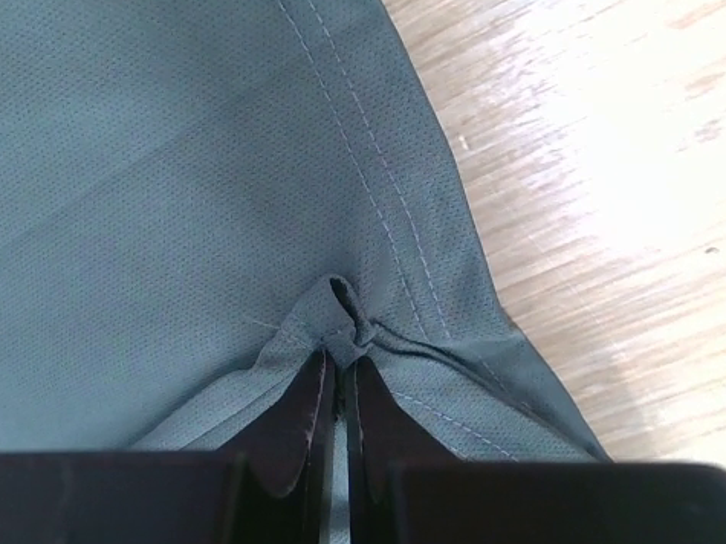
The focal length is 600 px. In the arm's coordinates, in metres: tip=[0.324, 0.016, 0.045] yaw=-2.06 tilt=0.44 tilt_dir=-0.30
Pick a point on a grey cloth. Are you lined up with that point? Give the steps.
Grey cloth: at (156, 164)
Going straight down, the gripper lands at: (349, 318)
Error right in the image ≈ -0.053 m
Error up in the image ≈ 0.043 m
Image right, in the arm's axes = (cos(yaw), sin(yaw)) = (cos(-2.06), sin(-2.06)) = (-0.470, -0.883)
Image up, in the arm's axes = (-sin(yaw), cos(yaw)) = (0.883, -0.470)
Move = error right × image right + error up × image up = -0.053 × (-0.470, -0.883) + 0.043 × (0.883, -0.470) = (0.063, 0.027) m
New position = tip + move = (0.324, 0.016) + (0.063, 0.027) = (0.387, 0.043) m
Distance to move = √(0.063² + 0.027²) = 0.069 m
Lined up (within 0.02 m)? 0.069 ≥ 0.02, so no
